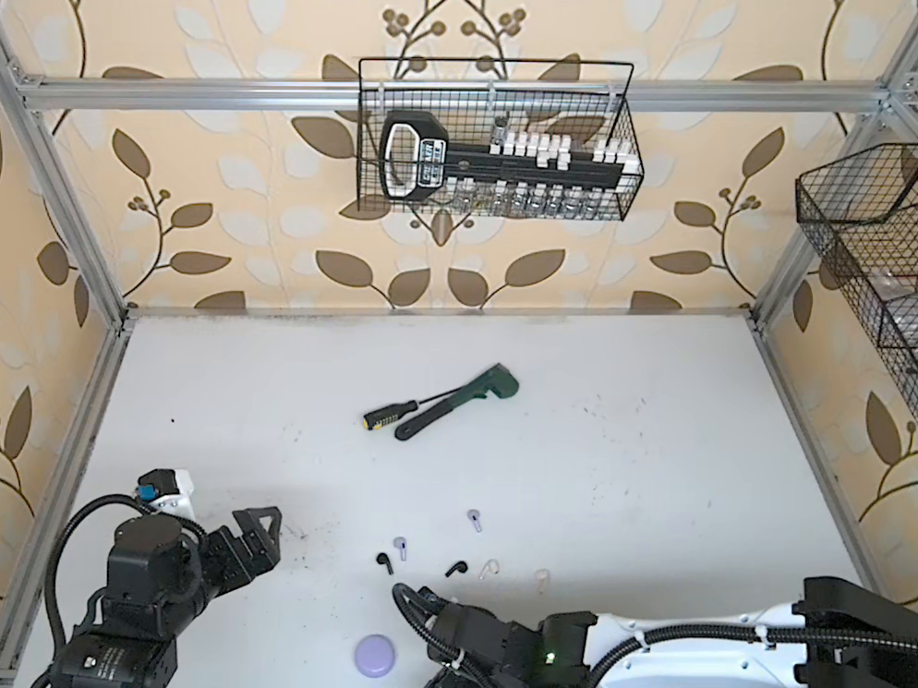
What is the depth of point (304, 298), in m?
1.238
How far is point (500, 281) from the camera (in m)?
1.214
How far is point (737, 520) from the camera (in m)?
0.970
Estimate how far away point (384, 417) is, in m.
1.055
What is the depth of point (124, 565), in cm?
56.3
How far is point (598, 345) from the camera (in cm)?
121.4
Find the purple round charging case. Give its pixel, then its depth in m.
(375, 654), 0.840 m
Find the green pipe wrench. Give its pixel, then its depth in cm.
(499, 381), 110.9 cm
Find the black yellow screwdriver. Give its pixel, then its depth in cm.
(372, 421), 105.1 cm
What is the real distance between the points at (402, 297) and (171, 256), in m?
0.409
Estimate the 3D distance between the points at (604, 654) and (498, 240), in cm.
74.0
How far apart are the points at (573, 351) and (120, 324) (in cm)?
82.6
